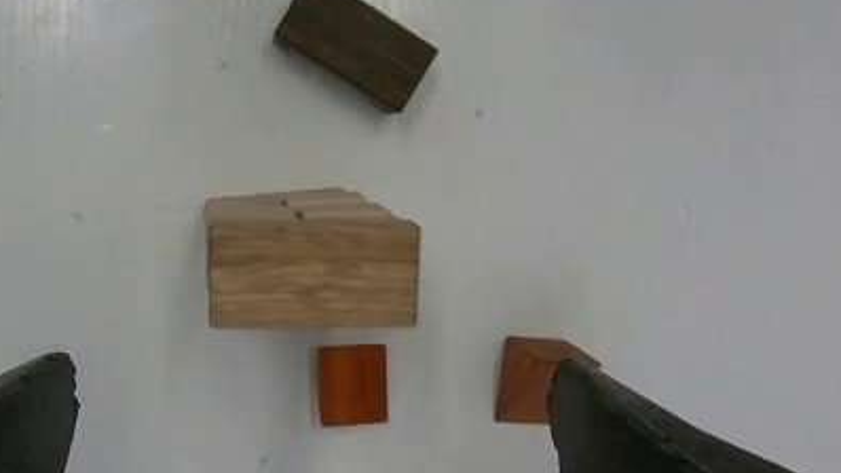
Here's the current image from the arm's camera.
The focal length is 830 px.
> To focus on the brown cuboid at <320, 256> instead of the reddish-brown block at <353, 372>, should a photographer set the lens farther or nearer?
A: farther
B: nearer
B
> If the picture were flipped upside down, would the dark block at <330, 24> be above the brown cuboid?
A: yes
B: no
B
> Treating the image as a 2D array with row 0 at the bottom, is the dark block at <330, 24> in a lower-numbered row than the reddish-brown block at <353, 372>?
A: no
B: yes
A
